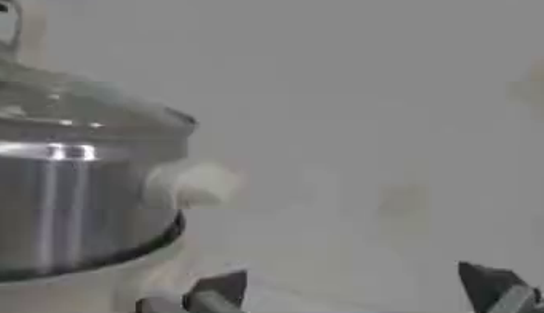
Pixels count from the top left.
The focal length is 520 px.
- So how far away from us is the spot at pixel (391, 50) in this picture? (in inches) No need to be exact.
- approximately 25 in
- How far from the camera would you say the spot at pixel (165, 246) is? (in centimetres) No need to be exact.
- approximately 32 cm
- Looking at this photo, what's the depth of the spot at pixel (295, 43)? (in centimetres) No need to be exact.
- approximately 64 cm
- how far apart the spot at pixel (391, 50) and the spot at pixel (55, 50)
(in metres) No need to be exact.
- approximately 0.42 m
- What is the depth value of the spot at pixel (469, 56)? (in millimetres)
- approximately 611 mm
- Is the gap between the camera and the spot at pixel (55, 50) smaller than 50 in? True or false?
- true
